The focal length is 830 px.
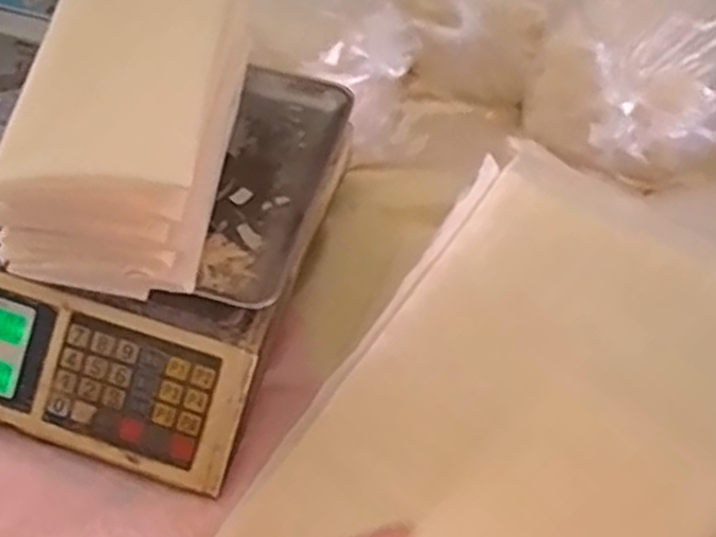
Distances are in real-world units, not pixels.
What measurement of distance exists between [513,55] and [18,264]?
494mm

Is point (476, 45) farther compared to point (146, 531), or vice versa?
point (476, 45)

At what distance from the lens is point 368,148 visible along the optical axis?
771 millimetres

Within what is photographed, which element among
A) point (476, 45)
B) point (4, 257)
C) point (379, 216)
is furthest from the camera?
point (476, 45)

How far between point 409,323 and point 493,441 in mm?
124

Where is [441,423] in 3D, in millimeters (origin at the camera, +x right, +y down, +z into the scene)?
(48, 93, 509)

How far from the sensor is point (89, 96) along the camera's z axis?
1.527 ft

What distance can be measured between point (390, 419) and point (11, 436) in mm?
254

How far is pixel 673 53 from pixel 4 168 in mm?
534

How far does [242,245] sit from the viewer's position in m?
0.56

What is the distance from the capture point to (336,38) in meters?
0.72

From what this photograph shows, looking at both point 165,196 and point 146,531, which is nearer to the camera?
point 165,196

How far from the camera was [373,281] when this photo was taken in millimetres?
688

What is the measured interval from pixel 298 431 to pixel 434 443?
0.285 ft

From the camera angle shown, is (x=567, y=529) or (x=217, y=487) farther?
(x=217, y=487)

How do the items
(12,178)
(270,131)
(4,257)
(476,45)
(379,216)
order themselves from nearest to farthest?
(12,178), (4,257), (270,131), (379,216), (476,45)

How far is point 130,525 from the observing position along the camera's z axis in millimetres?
508

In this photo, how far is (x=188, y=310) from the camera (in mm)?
538

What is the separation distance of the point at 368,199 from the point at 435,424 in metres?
0.28

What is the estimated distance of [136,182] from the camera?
1.454ft

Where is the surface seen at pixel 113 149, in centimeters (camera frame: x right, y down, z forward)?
(-13.5, -6.5, 44.6)

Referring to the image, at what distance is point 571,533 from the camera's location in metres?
0.45

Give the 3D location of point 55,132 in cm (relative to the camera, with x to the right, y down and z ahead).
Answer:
(-17.1, -7.7, 45.5)
